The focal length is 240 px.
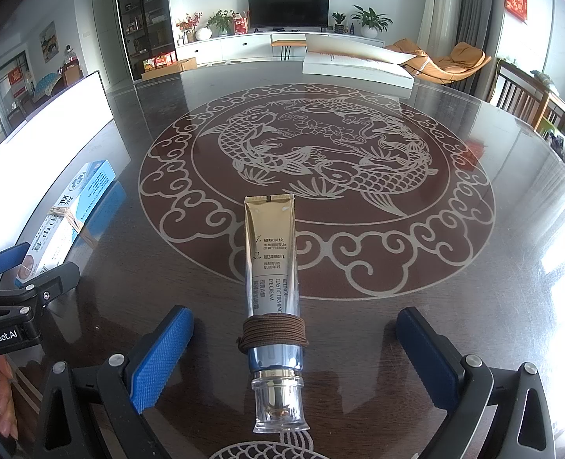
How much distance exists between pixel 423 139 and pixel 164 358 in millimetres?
291

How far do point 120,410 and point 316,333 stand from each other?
0.092 metres

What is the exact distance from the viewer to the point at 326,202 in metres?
0.162

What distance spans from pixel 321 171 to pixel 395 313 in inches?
4.67

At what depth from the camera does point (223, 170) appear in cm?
19.0

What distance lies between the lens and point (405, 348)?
0.092 m

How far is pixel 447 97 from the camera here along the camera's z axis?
347 millimetres

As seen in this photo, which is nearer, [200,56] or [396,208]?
[396,208]

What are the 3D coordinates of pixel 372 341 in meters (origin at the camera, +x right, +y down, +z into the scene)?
(0.044, 0.055, 0.104)

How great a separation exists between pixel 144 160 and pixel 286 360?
229 mm

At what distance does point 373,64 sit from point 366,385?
487mm

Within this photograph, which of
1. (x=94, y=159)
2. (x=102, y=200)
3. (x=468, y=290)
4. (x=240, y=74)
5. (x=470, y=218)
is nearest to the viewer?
(x=468, y=290)

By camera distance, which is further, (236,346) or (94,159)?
(94,159)

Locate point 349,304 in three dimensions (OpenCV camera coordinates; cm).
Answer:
(3.4, 3.8, 11.7)

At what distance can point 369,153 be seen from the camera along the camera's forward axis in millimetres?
200

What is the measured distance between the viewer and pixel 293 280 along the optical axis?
111mm

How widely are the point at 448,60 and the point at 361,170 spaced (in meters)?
2.296

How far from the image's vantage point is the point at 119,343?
0.104 m

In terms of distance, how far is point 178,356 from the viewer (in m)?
0.089

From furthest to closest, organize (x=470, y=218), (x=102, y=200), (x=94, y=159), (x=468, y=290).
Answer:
(x=94, y=159)
(x=102, y=200)
(x=470, y=218)
(x=468, y=290)

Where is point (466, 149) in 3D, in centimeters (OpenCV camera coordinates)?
(21.9, -9.9, 21.7)

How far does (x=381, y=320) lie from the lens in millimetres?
110

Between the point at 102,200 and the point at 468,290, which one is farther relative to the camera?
the point at 102,200
